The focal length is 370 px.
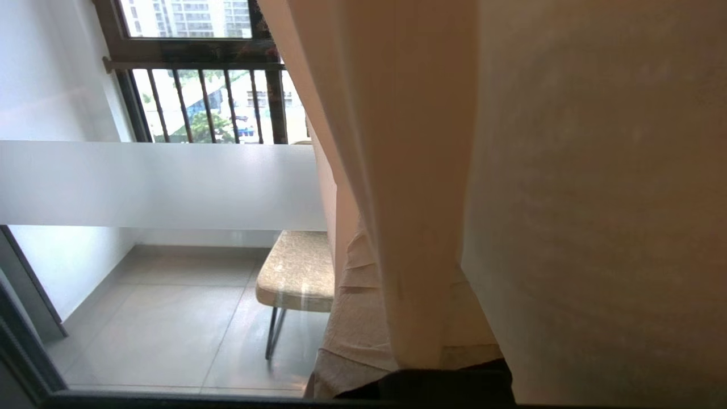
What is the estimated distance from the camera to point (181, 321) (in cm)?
170.9

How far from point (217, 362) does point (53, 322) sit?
74.9cm

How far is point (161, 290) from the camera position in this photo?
6.111 ft

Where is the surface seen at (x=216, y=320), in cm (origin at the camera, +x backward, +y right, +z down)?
(-171.5, -71.1, 52.0)

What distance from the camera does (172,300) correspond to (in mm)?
1809

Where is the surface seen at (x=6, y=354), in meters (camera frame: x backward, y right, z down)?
(-0.380, -0.383, 0.152)

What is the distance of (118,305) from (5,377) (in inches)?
65.60

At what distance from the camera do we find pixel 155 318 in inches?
67.69

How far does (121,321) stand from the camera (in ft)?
5.585

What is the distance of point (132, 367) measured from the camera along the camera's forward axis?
4.961ft

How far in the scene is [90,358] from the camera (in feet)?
5.059

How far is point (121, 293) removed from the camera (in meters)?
1.841

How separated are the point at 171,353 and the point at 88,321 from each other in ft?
1.603
